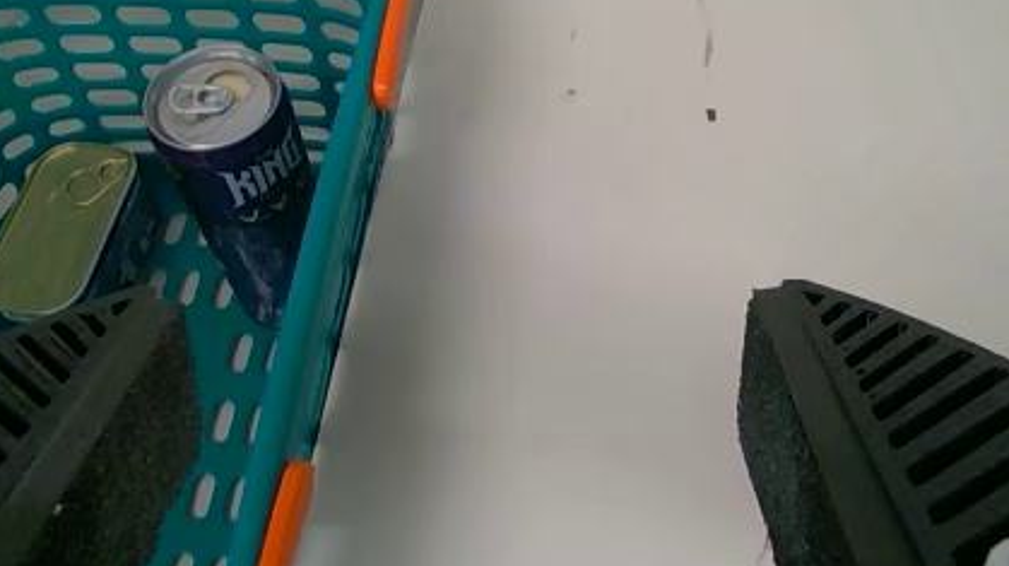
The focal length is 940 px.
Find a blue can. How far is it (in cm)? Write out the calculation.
Position in the image: (232, 181)
Opposite edges: (191, 210), (303, 149)
Size in pixels = √((303 − 191)² + (210 − 149)²) = 128 px
Actual size ≈ 5.3 cm
Depth = focal length × actual size ÷ size in pixels = 940 × 5.3 ÷ 128 = 38.9 cm
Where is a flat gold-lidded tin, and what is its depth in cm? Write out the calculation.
Position in the image: (63, 230)
Opposite edges: (12, 207), (135, 268)
Size in pixels = √((135 − 12)² + (268 − 207)²) = 137 px
Actual size ≈ 6.8 cm
Depth = focal length × actual size ÷ size in pixels = 940 × 6.8 ÷ 137 = 46.7 cm
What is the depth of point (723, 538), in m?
0.29
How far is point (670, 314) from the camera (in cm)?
33.7
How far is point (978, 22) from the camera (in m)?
0.41
